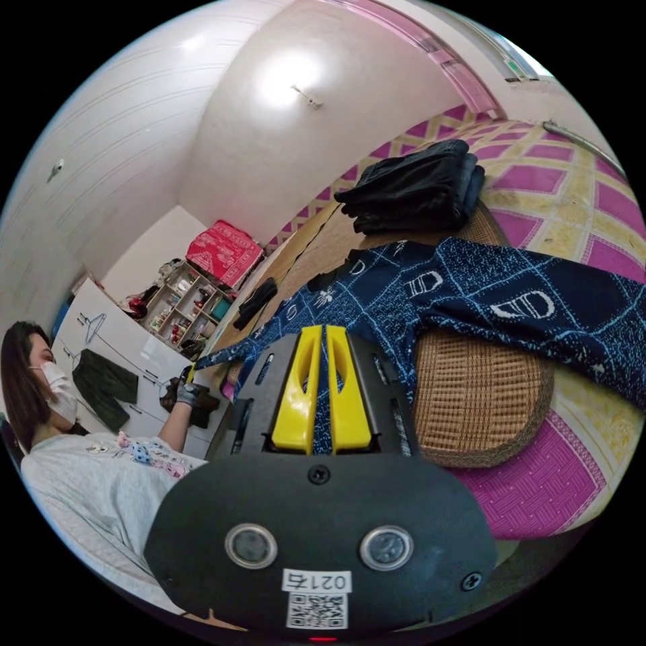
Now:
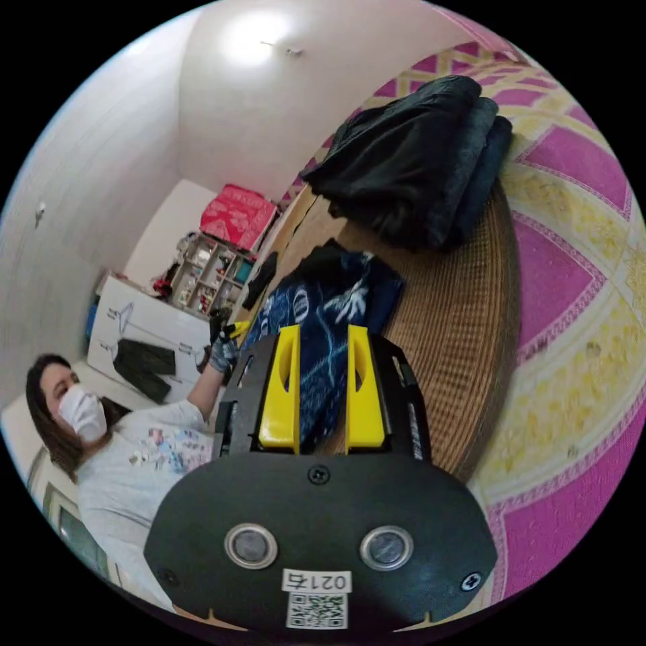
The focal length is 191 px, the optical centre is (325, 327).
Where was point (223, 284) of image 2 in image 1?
[199, 317]
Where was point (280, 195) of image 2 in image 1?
[268, 239]
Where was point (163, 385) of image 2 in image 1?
[121, 413]
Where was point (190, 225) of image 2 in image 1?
[175, 254]
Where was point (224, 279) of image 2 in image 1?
[201, 312]
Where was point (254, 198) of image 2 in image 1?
[243, 238]
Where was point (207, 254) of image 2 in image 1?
[187, 284]
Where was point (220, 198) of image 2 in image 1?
[210, 232]
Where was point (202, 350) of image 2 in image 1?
[168, 382]
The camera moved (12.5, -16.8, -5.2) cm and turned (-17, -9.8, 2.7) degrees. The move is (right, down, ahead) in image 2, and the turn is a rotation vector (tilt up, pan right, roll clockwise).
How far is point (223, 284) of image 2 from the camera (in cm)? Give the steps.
Same point in image 1: (199, 317)
Lens distortion: too large to triangulate
Depth by eye ≈ 282.4 cm
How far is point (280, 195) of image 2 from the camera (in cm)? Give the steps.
Same point in image 1: (268, 239)
Lens distortion: too large to triangulate
Depth by eye ≈ 240.8 cm
